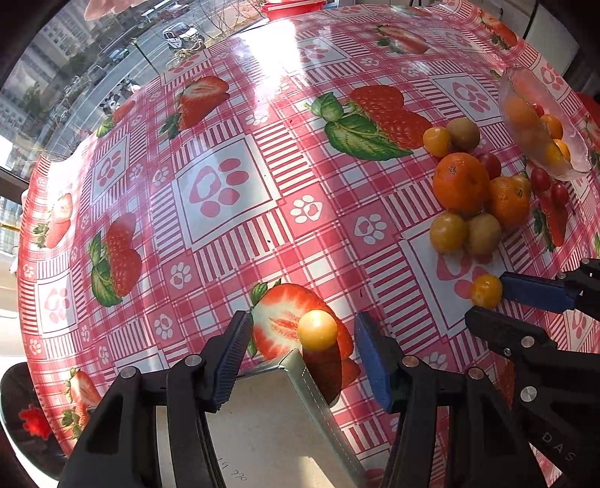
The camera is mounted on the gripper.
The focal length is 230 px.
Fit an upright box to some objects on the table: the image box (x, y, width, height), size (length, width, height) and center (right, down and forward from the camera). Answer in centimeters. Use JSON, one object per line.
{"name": "brown kiwi fruit", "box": [465, 213, 37, 43], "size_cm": [2.5, 2.4, 2.3], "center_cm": [11.1, -0.6, 11.2]}

